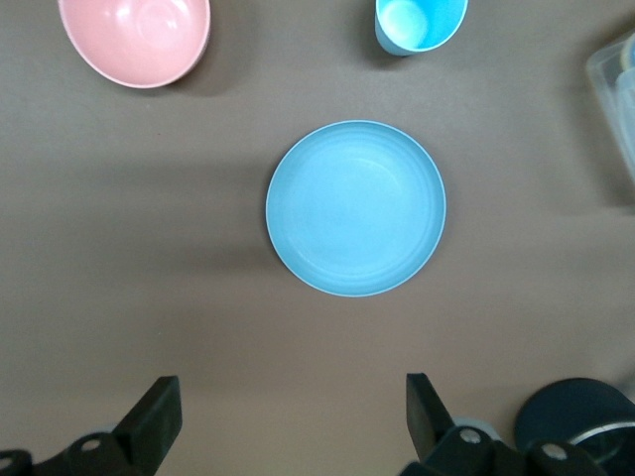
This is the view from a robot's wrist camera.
Prompt: Please give the horizontal and the vertical move that line up the jaws with the blue plate at column 355, row 208. Answer in centimetres.
Response: Right: 5.5 cm, up: 6.2 cm

Prompt: how far in front of the tool tip is the blue plate at column 355, row 208, along the approach
Answer in centimetres.
Response: 29.1 cm

